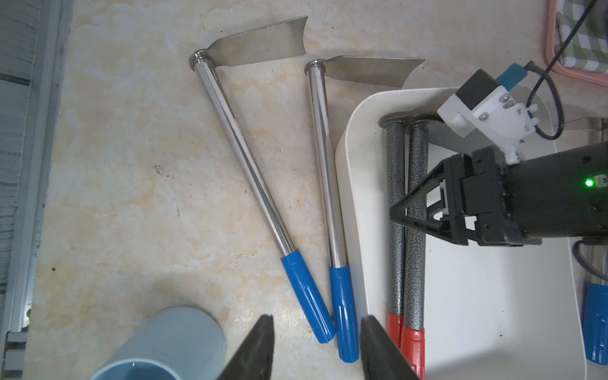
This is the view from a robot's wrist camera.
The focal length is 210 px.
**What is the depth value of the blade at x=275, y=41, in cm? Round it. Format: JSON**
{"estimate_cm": 25}

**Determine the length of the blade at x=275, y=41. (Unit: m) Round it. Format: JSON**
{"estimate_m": 0.11}

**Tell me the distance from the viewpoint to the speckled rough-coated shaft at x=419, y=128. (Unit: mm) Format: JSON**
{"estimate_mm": 255}

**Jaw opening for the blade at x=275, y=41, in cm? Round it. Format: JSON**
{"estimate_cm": 4}

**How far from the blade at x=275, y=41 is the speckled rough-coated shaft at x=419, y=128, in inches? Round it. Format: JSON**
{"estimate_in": 8}

